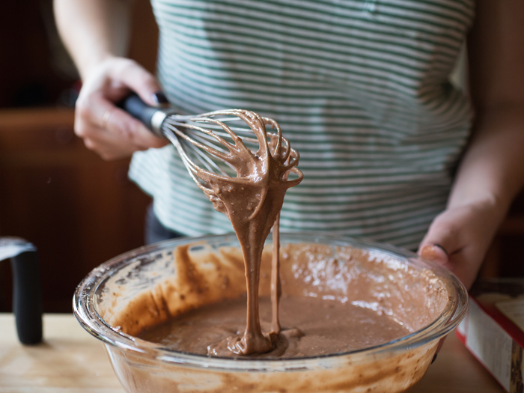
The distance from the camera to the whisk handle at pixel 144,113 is 597 millimeters.
